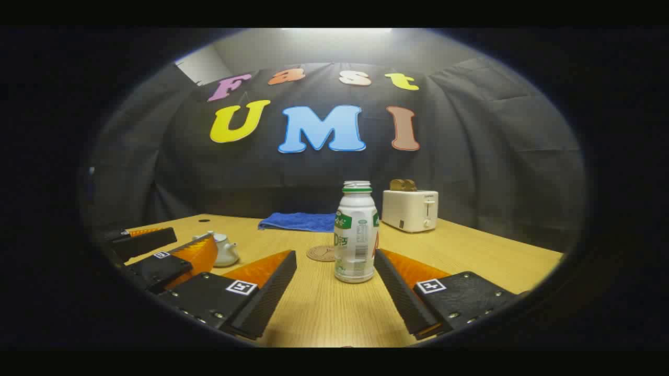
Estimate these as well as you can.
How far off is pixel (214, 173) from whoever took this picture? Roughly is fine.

Estimated at 70 centimetres.

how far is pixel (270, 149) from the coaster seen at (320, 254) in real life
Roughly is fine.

About 56 centimetres, straight-line.

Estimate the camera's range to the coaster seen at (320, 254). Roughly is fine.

Roughly 34 centimetres from the viewpoint.

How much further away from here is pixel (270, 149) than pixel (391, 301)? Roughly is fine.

Looks like 50 centimetres.

